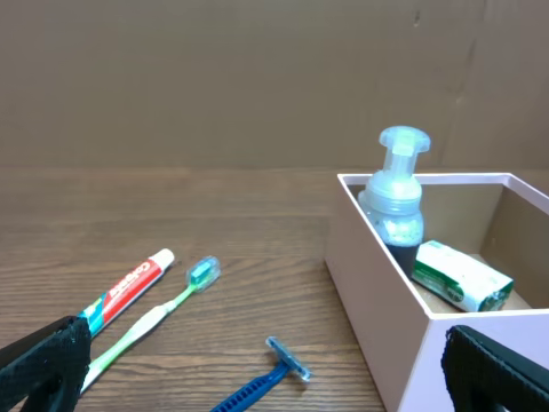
| Distance (the container at 379,309, point 132,189) | 0.40 meters. |
| viewer distance to point 445,371 | 0.10 meters. |
| the razor at 270,383/point 23,183 closer to camera | The razor at 270,383. |
| lens-to-container at 379,309 distance | 0.26 meters. |
| estimated depth of point 459,161 | 0.66 meters. |
| range to point 132,189 | 0.53 meters. |
| sensor-to-point 124,81 distance | 0.53 meters. |
| camera depth of point 523,365 | 0.07 meters. |
